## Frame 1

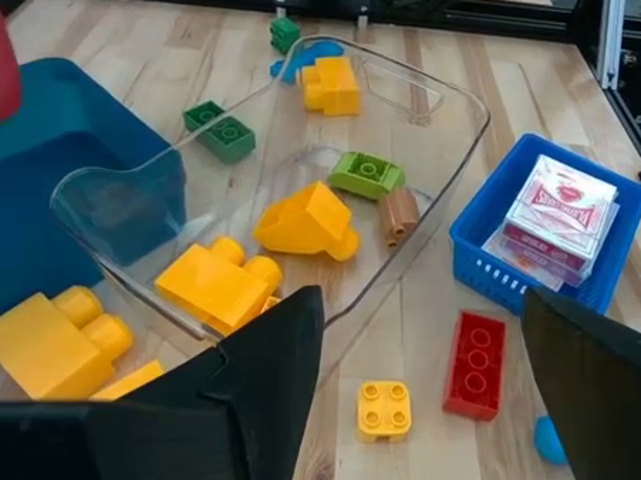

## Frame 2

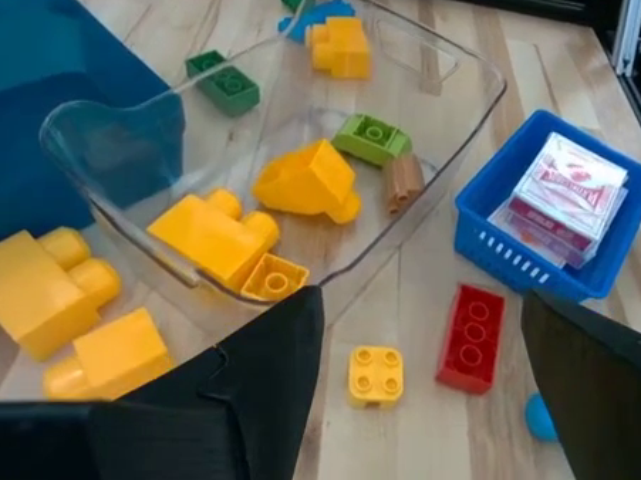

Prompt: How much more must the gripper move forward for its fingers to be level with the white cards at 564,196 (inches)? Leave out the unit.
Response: 8.8

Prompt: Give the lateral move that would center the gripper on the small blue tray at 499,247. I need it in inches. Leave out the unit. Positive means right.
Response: 2.7

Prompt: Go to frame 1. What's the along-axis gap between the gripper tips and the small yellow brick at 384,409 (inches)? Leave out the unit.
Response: 4.9

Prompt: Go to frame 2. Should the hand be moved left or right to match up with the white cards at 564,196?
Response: right

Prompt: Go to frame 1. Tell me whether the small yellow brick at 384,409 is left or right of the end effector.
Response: left

